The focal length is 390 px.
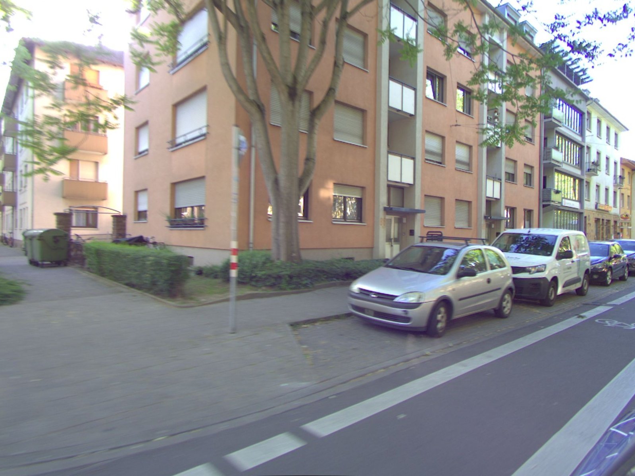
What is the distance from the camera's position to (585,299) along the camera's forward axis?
34.3 feet

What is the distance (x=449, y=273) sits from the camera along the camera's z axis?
6.46 m

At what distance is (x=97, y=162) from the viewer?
24.7m

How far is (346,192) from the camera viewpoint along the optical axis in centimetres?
1480

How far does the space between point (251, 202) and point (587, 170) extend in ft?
114

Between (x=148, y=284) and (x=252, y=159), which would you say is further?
(x=252, y=159)

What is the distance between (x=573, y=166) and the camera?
3289cm

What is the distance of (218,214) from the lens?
12034 millimetres

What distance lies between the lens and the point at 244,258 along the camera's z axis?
9.35 metres

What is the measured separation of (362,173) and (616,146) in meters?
41.2

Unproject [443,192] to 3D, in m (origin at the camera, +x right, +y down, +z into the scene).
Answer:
(6.06, -2.11, 19.10)

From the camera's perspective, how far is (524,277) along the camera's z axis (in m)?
9.15

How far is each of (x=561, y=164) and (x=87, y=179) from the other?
33.3m

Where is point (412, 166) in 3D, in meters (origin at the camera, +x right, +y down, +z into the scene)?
(4.08, -2.96, 16.97)

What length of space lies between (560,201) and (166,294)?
29055 millimetres

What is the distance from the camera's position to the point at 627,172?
46378 mm

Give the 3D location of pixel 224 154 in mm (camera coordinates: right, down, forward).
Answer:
(-2810, -2425, 11823)

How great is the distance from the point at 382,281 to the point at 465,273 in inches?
53.2

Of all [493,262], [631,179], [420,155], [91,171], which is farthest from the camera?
[631,179]

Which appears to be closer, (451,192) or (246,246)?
(246,246)

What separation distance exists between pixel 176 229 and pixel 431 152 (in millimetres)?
11976

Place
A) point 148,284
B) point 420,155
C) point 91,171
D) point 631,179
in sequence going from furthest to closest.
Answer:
point 631,179 > point 91,171 > point 420,155 > point 148,284
